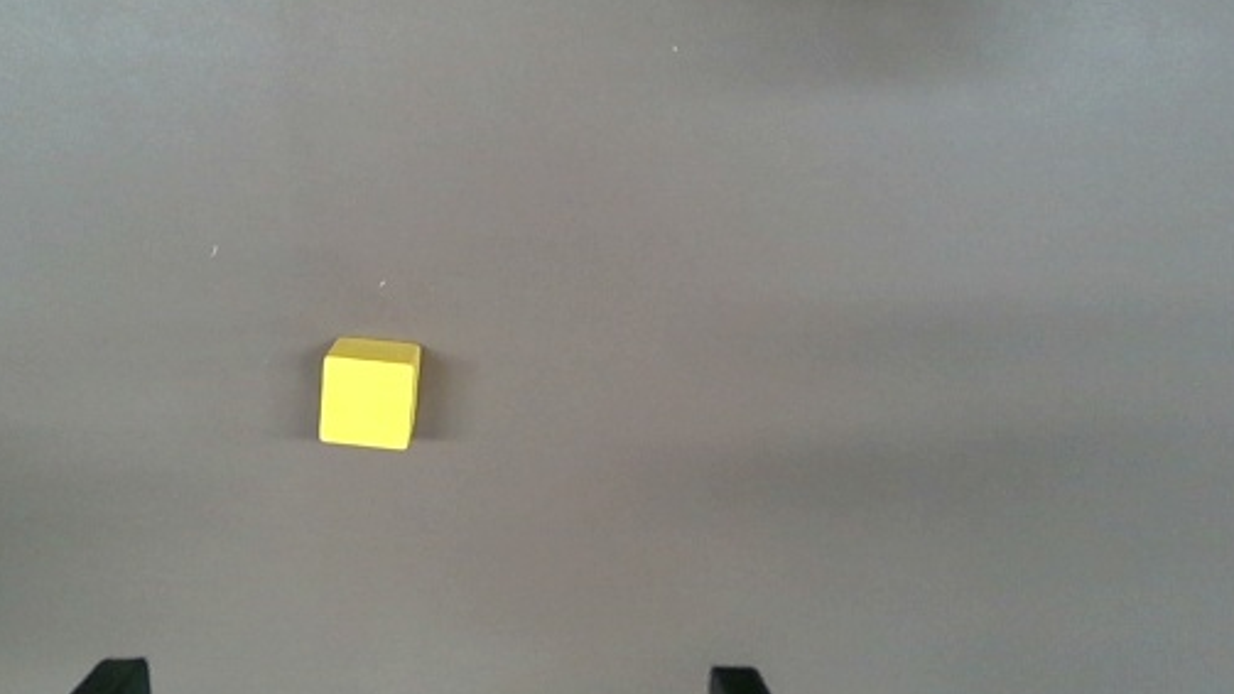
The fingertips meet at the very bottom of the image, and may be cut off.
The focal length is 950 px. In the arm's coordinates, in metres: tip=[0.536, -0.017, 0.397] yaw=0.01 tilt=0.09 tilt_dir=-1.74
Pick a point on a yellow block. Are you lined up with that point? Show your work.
Yellow block: at (366, 376)
Going straight down, the gripper lands at: (487, 304)
Error right in the image ≈ -0.065 m
Error up in the image ≈ -0.031 m
Image right, in the arm's axes = (cos(yaw), sin(yaw)) = (cos(0.01), sin(0.01)) = (1.000, 0.010)
Image up, in the arm's axes = (-sin(yaw), cos(yaw)) = (-0.010, 1.000)
Move = error right · image right + error up · image up = -0.065 · (1.000, 0.010) + (-0.031) · (-0.010, 1.000) = (-0.065, -0.032) m
New position = tip + move = (0.536, -0.017) + (-0.065, -0.032) = (0.471, -0.049) m
Distance to move = √((-0.065)² + (-0.032)²) = 0.072 m
Lined up (within 0.02 m)? 0.072 ≥ 0.02, so no
